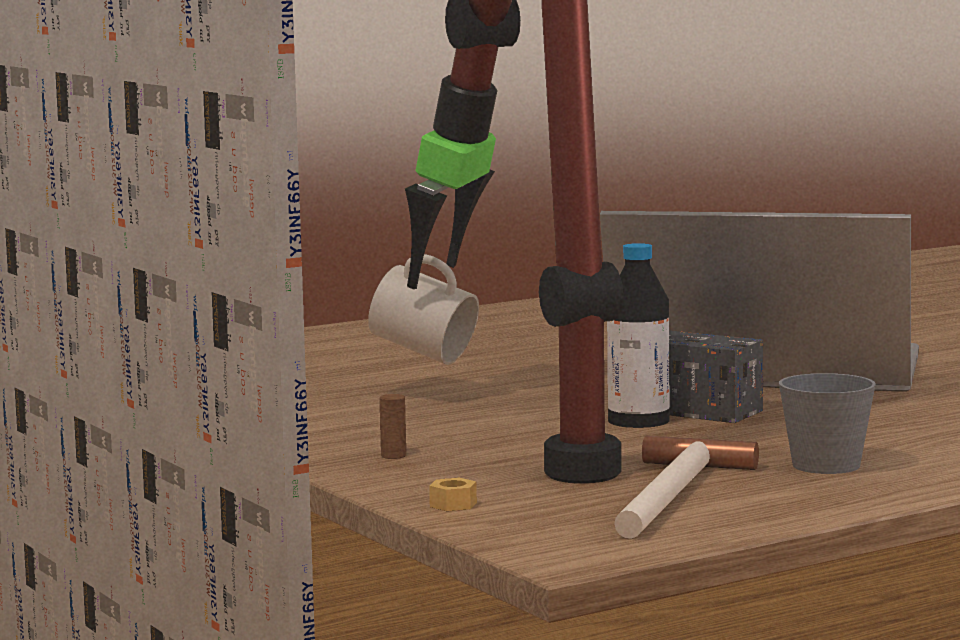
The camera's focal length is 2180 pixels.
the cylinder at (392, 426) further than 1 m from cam yes
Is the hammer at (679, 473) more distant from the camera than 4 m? no
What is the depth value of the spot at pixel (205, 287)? 1.67 m
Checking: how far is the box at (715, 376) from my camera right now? 2.30 m
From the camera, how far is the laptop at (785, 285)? 2.40 m
